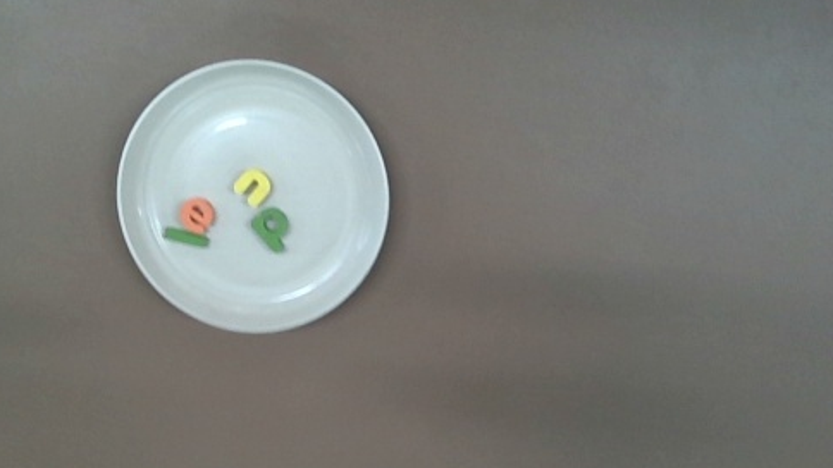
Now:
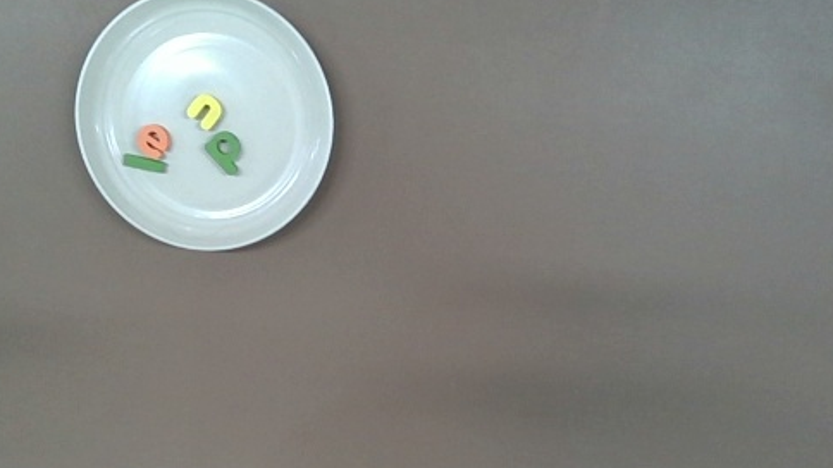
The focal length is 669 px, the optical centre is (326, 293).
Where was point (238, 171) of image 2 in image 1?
[284, 249]
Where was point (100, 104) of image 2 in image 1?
[143, 176]
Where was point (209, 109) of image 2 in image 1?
[257, 184]
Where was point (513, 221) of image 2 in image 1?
[571, 307]
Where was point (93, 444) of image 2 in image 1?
out of view
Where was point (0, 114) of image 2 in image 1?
[37, 182]
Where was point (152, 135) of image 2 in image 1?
[196, 209]
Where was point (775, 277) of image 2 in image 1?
out of view
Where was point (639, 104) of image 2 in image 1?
[708, 191]
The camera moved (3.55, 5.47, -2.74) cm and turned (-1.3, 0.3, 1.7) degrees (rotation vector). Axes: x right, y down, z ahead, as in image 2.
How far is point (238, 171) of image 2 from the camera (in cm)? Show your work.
Match in image 1: (284, 249)
Lens distortion: small
Without the rotation = (284, 249) rotated by (1.3, -0.3, -1.7) degrees = (279, 235)
Disparity in y = 235 - 171 = 64 px
Pixels from centre = 235 - 293 = -58 px
Depth = (focal length · move down - pixels from centre · move ahead) / disparity = (669 · 5.47 - (-58) · (-2.74)) / 64 = (3659.43 - 158.92) / 64 = 3500.51 / 64 = 54.7 cm
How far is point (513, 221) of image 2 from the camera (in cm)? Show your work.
Match in image 1: (571, 307)
Lens distortion: small
Without the rotation = (571, 307) rotated by (1.3, -0.3, -1.7) degrees = (567, 285)
Disparity in y = 285 - 221 = 64 px
Pixels from centre = 285 - 293 = -8 px
Depth = (focal length · move down - pixels from centre · move ahead) / disparity = (669 · 5.47 - (-8) · (-2.74)) / 64 = (3659.43 - 21.92) / 64 = 3637.51 / 64 = 56.8 cm
